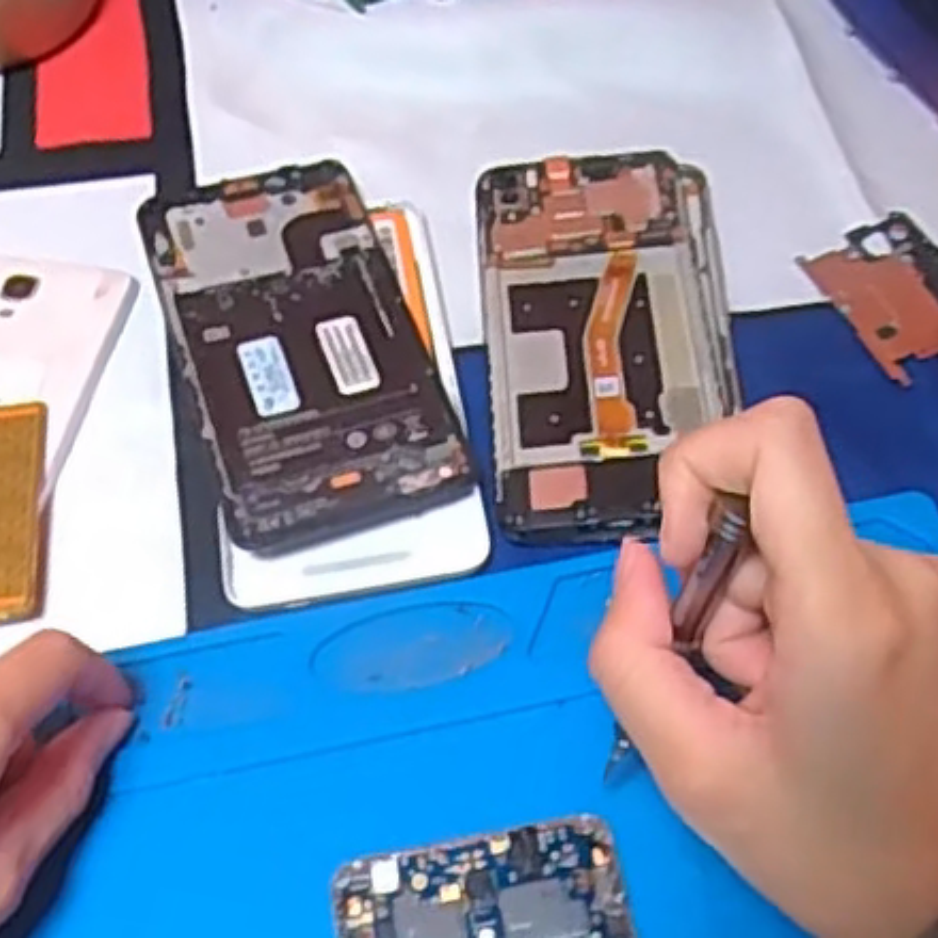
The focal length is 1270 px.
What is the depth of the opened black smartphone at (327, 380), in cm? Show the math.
Edge pixels: (256, 174), (360, 531)
Physical size across the line of sight ~ 12.0 cm
Apparent size = sqrt((360 - 256)**2 + (531 - 174)**2) = 372 px
Depth = focal length * physical size / apparent size = 1270 * 12.0 / 372 = 41.0 cm
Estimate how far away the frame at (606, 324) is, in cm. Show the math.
Edge pixels: (589, 155), (613, 541)
Physical size across the line of sight ~ 12.5 cm
Apparent size = sqrt((613 - 589)**2 + (541 - 155)**2) = 387 px
Depth = focal length * physical size / apparent size = 1270 * 12.5 / 387 = 41.0 cm
